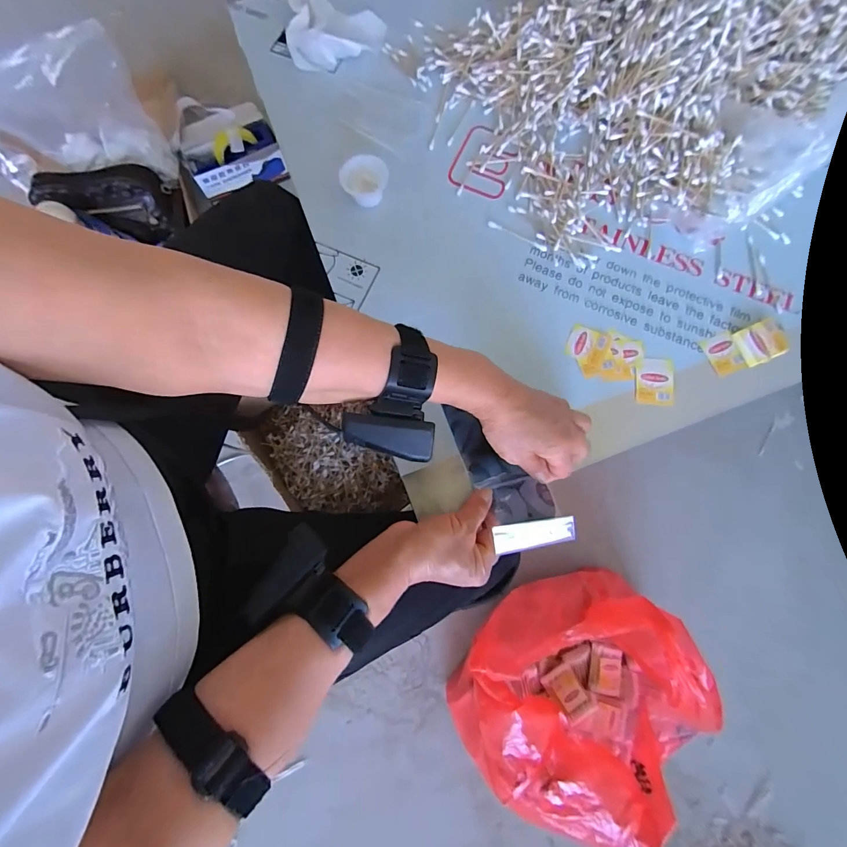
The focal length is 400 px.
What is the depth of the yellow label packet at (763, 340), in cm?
43.3
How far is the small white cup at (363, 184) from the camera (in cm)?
46.4
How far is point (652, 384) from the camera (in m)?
0.426
